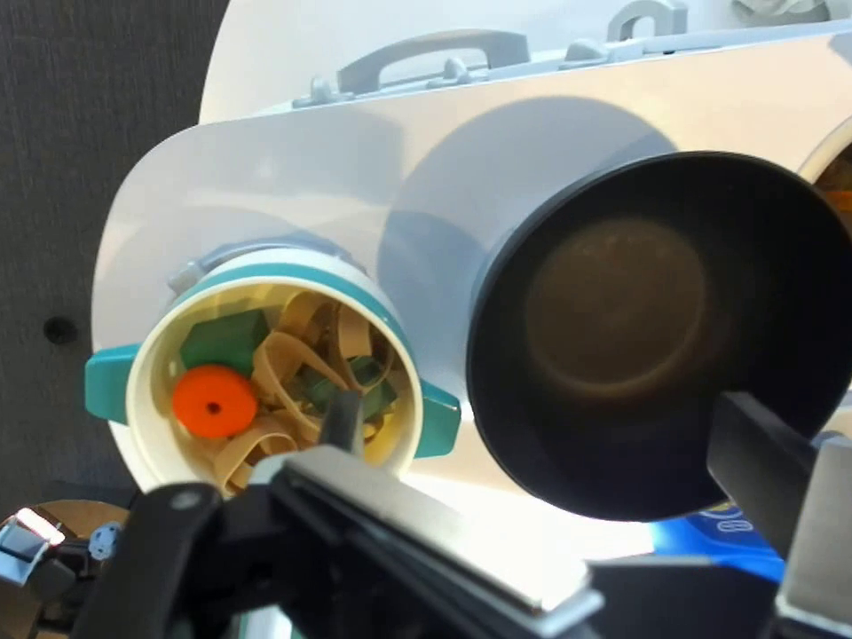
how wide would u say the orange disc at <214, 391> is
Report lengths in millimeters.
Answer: 38 mm
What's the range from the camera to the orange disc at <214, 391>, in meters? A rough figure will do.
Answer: 0.29 m
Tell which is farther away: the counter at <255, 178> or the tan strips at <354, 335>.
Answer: the counter
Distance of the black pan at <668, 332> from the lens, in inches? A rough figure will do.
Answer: 13 in
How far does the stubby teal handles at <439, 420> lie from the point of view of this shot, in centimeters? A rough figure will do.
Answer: 29 cm
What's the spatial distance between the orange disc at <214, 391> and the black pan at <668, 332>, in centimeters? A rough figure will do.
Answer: 22 cm
